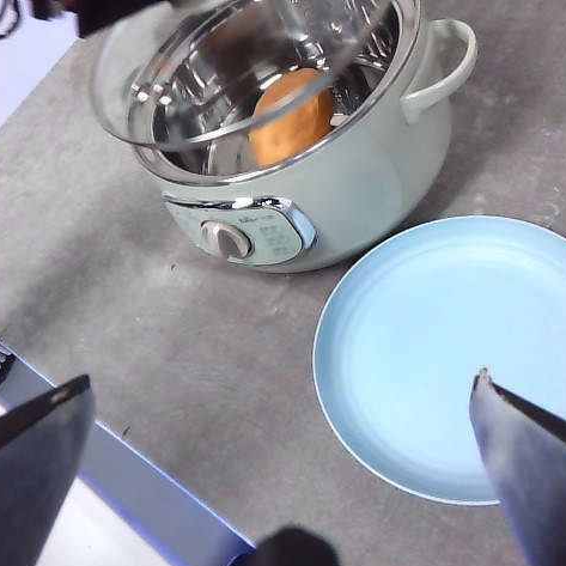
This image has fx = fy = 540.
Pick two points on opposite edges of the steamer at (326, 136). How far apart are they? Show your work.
Real size ≈ 25.4 cm
Edge pixels: (114, 136), (450, 136)
Size in pixels = 450 - 114 = 336 px
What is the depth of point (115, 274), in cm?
55.2
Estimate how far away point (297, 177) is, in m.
0.343
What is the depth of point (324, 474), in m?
0.373
